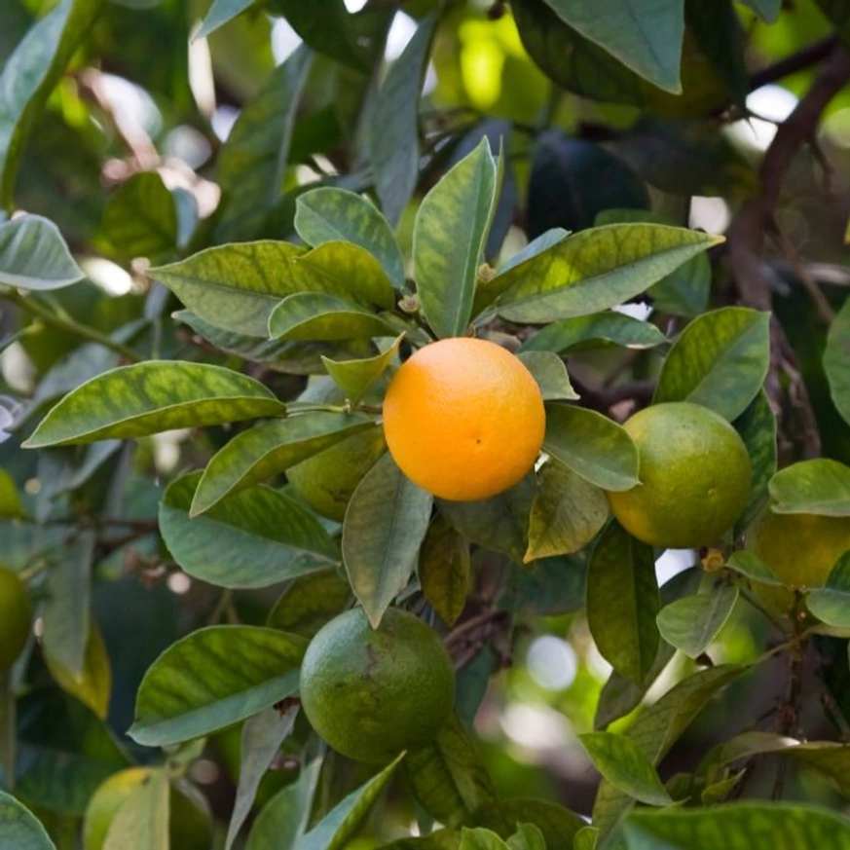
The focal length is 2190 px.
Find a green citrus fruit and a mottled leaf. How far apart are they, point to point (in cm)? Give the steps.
Green citrus fruit: at (377, 683), depth ~ 94.2 cm
Mottled leaf: at (221, 692), depth ~ 99.9 cm
Difference across the image ~ 7.3 cm
Depth difference = 99.9 - 94.2 = 5.7 cm
Straight-line distance = sqrt(difference across the image**2 + depth difference**2) = sqrt(7.3**2 + 5.7**2) = 9.3 cm
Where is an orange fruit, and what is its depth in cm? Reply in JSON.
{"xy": [463, 419], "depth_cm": 87.8}
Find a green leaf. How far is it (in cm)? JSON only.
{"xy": [154, 403], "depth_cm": 90.9}
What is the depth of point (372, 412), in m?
0.943
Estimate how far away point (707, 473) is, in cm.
94.2
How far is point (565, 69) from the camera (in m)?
1.224
